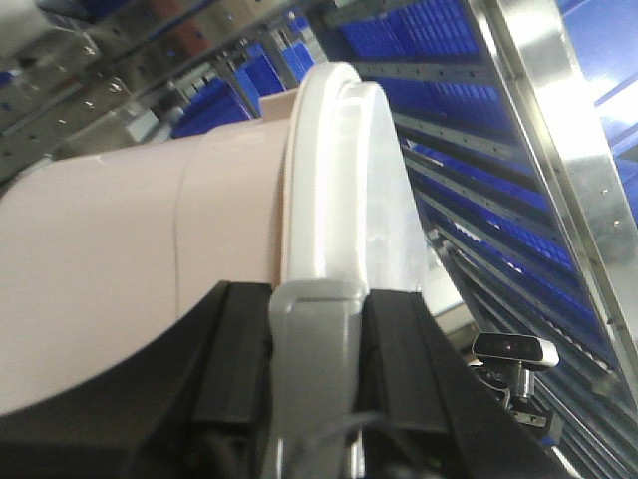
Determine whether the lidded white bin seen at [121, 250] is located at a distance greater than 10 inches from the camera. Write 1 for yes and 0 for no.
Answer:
0
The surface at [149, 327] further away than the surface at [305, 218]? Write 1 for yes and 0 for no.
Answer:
1
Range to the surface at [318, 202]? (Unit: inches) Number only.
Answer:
4.6
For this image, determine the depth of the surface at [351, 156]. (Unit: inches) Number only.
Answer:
5.1
